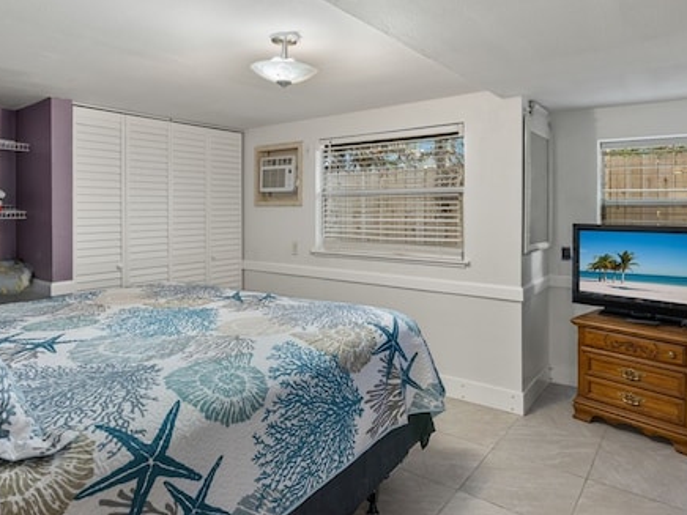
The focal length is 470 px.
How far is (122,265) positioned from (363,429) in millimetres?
2887

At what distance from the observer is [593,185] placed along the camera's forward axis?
3.55m

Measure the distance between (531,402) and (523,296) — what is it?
0.81m

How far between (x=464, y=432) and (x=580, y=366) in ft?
3.03

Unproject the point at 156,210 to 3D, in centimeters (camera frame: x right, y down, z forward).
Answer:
(-166, -43, 422)

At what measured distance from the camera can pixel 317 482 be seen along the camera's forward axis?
5.61 feet

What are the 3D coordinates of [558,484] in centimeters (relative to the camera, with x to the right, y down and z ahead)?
(112, 117, 248)

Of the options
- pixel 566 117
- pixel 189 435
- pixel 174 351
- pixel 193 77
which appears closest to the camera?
pixel 189 435

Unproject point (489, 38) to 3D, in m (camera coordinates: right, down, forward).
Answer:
(0.66, -0.99, 2.06)

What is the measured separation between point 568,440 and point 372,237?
2.12 m

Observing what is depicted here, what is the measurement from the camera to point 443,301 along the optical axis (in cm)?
370

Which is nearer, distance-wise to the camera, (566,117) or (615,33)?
(615,33)

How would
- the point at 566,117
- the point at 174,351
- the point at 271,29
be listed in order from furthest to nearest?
the point at 566,117, the point at 271,29, the point at 174,351

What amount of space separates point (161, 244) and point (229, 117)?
1308 millimetres

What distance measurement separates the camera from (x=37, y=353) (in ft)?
5.71

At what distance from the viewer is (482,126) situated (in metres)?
3.37

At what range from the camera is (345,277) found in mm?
4215

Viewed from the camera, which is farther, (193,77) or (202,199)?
(202,199)

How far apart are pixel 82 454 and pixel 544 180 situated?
348cm

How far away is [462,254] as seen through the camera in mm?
3596

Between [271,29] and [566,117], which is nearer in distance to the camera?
[271,29]

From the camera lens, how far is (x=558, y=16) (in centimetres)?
181

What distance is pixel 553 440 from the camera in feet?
9.68
